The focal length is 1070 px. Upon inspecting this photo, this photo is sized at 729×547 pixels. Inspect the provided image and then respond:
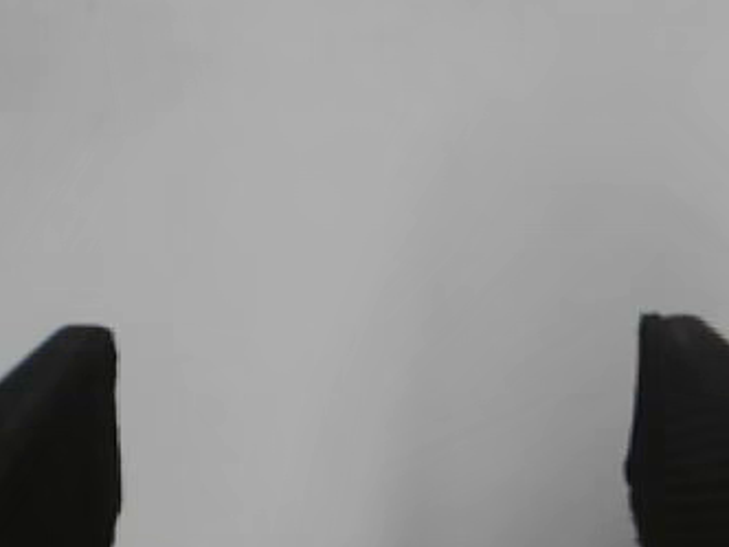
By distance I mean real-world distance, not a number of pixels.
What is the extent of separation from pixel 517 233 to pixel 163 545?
16.4 centimetres

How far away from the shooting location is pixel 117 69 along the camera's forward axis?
17.70 inches

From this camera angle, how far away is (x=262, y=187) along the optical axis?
41.6cm

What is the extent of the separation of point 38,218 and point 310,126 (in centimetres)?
11.0

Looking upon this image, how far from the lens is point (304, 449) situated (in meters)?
0.365

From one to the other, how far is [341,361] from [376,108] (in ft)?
0.366

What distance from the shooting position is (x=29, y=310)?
15.55 inches

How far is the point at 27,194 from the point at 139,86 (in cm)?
6.4

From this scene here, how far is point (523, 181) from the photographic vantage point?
0.412 meters

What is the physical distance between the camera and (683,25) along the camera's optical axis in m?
0.446

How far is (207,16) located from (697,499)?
1.300 feet

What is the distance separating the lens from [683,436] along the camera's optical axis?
0.341 feet

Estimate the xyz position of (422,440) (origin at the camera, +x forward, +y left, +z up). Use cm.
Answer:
(36.4, -1.9, -5.5)

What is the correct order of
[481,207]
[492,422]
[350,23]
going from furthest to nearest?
[350,23]
[481,207]
[492,422]

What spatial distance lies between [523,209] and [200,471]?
0.150m

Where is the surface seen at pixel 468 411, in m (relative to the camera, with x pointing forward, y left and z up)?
(0.369, -0.035, -0.046)

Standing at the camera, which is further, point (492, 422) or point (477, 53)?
point (477, 53)

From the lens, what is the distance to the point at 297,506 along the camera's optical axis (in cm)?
35.6

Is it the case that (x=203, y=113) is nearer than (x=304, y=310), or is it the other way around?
(x=304, y=310)

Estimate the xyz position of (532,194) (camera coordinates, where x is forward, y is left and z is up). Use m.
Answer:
(0.409, -0.064, 0.030)

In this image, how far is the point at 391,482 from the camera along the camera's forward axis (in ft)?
1.176

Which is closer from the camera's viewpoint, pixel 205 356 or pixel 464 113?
pixel 205 356

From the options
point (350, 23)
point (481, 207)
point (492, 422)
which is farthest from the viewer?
point (350, 23)
